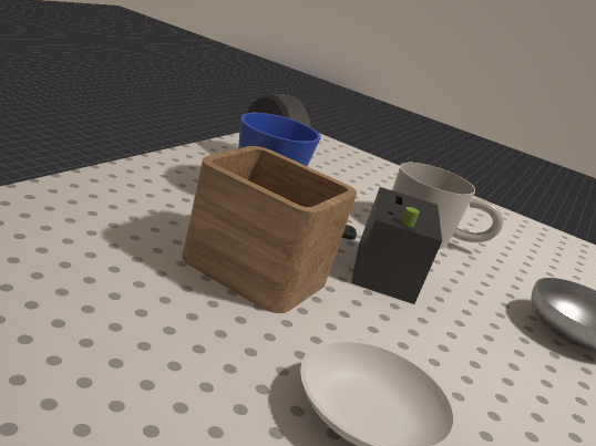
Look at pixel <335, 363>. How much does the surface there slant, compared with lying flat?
44 deg.
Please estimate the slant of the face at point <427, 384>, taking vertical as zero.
33 deg.
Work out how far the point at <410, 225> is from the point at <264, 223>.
12.7 centimetres.
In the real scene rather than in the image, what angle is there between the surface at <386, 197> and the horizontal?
0 deg.
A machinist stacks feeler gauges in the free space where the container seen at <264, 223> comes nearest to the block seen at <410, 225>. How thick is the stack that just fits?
2.4 centimetres.
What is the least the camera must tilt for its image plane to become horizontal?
67 deg.
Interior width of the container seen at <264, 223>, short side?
6.7 centimetres.
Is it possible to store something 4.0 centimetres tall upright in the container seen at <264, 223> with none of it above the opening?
Yes.
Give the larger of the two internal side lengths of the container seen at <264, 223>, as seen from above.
8.3 centimetres.
